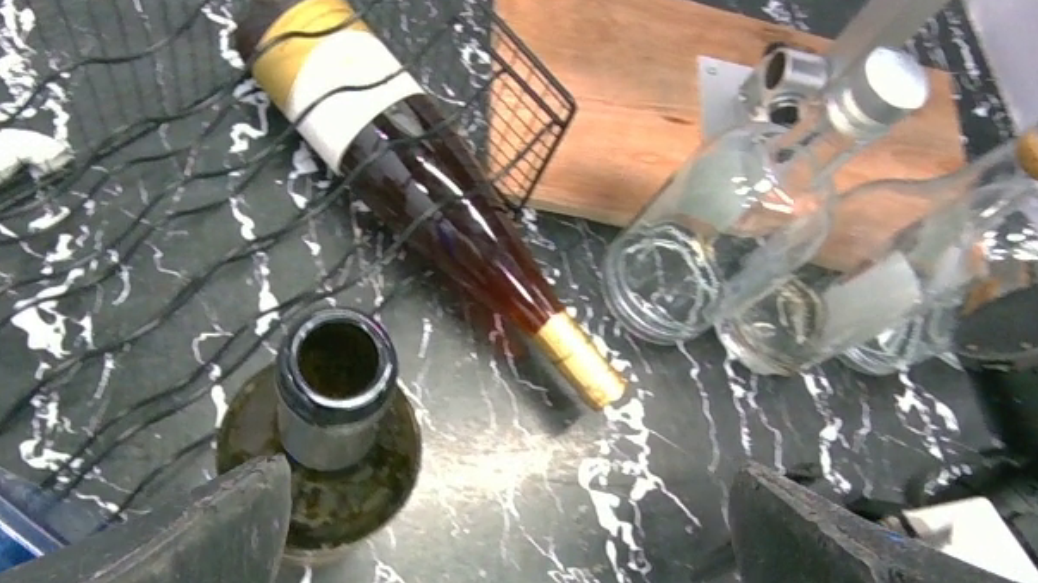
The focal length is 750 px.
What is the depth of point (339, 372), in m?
0.181
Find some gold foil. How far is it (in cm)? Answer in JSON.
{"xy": [321, 14], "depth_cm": 43.7}
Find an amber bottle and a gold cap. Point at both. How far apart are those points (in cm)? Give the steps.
Amber bottle: pixel (326, 69), depth ≈ 43.2 cm
Gold cap: pixel (565, 344), depth ≈ 45.7 cm
Gap in the image plane ≈ 21.3 cm
Depth gap = 45.7 − 43.2 = 2.5 cm
Straight-line distance = √(gap in the image plane² + depth gap²) = √(21.3² + 2.5²) = 21.4 cm
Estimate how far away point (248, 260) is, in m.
0.470
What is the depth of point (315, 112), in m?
0.438
